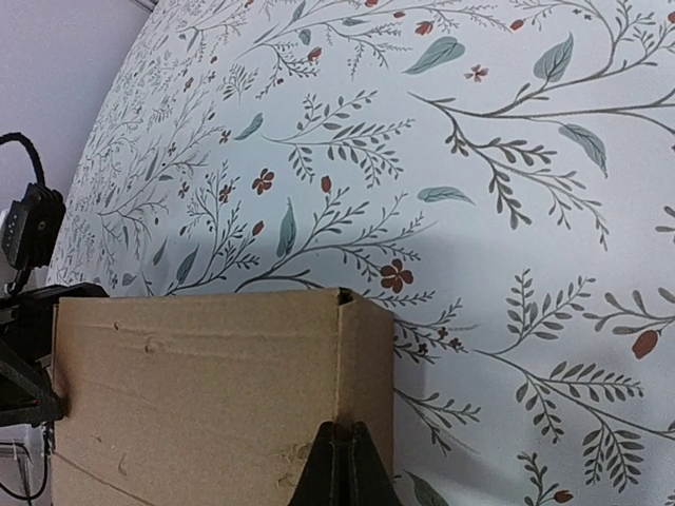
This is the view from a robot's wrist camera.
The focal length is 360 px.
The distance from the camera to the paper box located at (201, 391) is 4 inches.
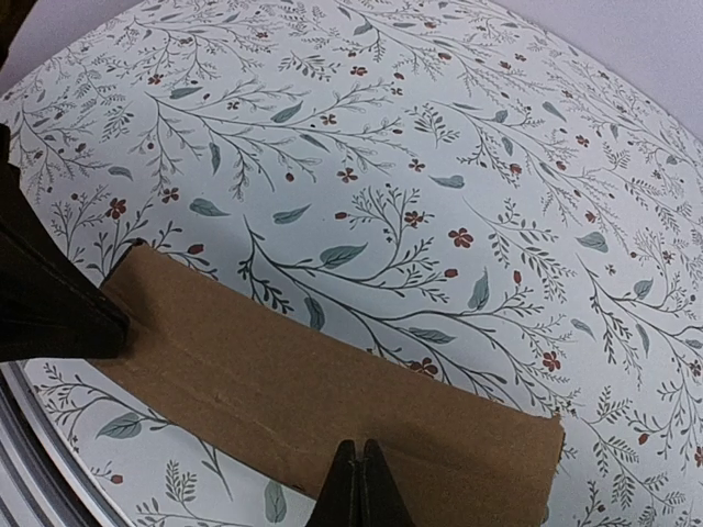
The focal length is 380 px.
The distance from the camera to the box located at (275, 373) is 4 inches.
